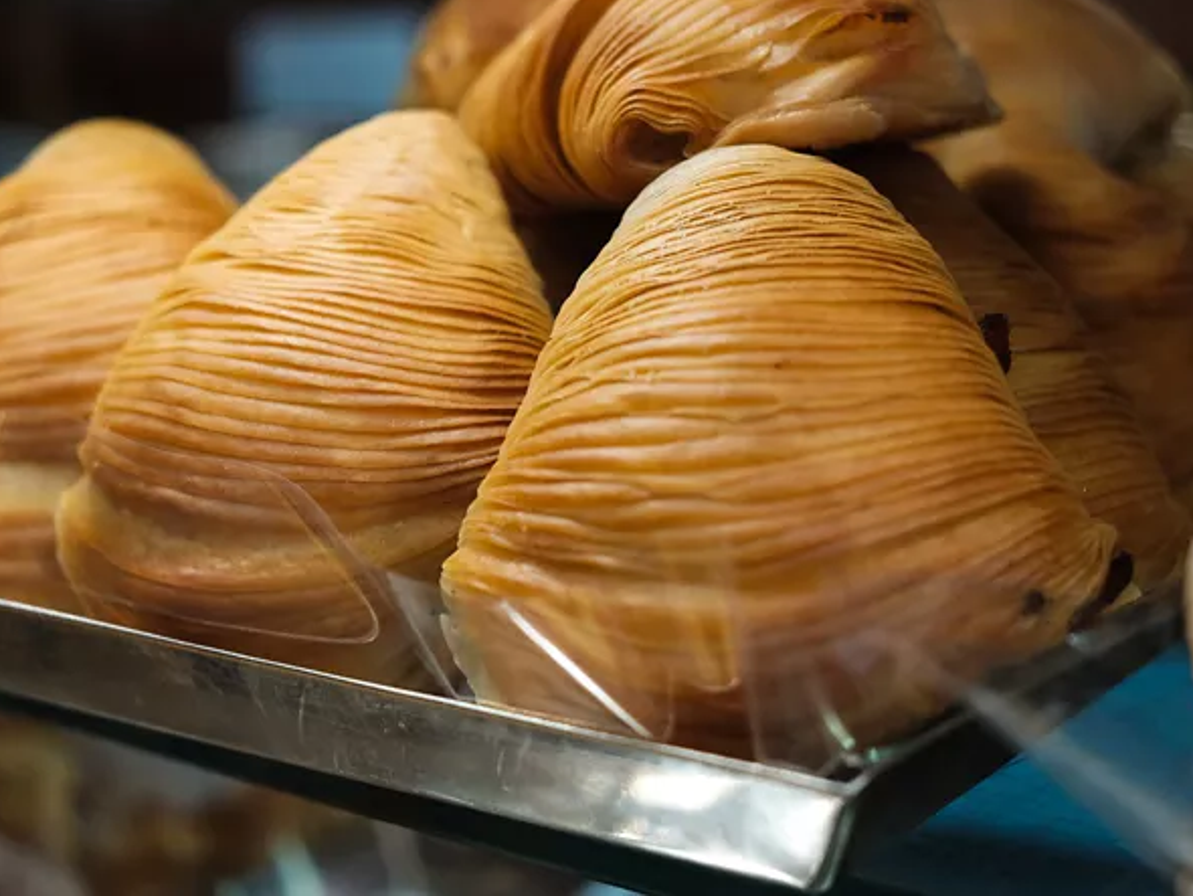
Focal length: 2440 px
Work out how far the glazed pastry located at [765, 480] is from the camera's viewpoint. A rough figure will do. 36 cm
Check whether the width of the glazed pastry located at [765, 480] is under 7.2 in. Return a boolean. true
